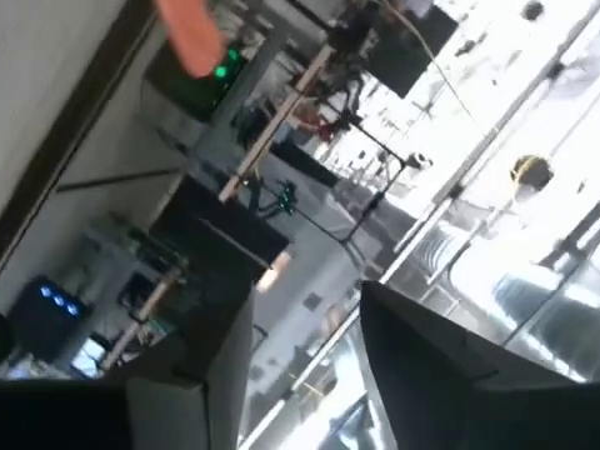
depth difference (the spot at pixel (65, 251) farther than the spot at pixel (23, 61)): 2.22m.
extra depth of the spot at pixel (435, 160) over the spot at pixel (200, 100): 0.75m.
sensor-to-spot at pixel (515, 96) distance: 3.13m.
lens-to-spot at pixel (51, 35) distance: 0.28m.
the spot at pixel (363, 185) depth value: 3.11m.
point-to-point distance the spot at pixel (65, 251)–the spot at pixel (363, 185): 2.13m.
